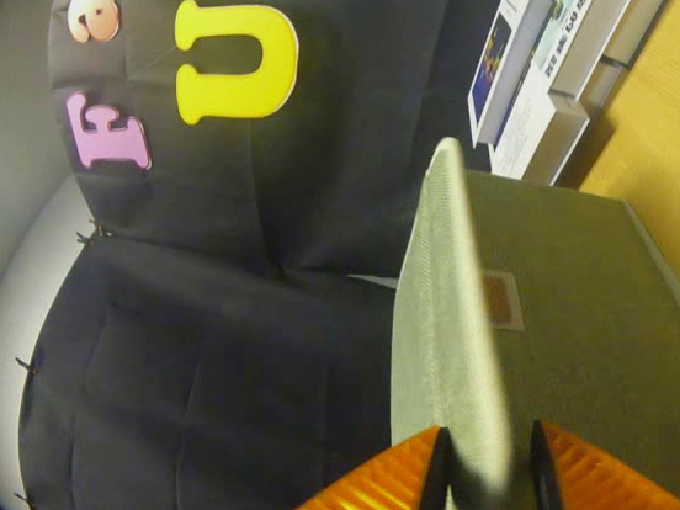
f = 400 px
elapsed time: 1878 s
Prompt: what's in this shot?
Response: A wrist-camera view of orange gripper fingers at a greenish fabric-covered object, with books on a wooden surface and colorful letters on a black cloth backdrop.

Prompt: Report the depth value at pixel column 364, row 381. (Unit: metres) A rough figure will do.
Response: 0.84 m

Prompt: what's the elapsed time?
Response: Elapsed time is 1878 s.

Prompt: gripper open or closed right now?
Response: Partly open, fingers around the fabric edge

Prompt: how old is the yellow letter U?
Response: Can't tell its age from a photo.

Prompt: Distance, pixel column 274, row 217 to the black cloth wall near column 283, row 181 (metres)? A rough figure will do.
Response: 0.11 m

